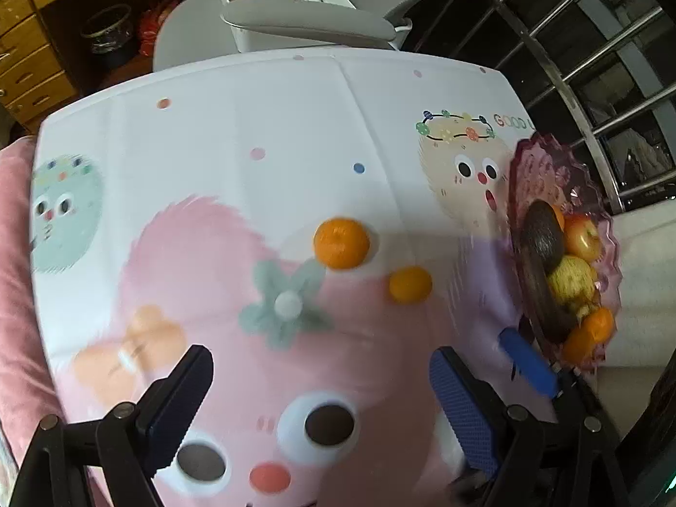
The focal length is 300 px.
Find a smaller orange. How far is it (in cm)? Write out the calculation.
Position in the image: (410, 284)
Edges: (408, 266), (412, 304)
Apparent span = √((412 - 408)² + (304 - 266)²) = 38 px
Physical span ≈ 3.0 cm
Depth = focal length · physical span / apparent span = 300 · 3.0 / 38 = 23.7 cm
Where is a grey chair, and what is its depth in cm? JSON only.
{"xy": [310, 26], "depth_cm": 26.2}
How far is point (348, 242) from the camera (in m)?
0.209
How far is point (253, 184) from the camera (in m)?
0.235
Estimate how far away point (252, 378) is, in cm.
21.3
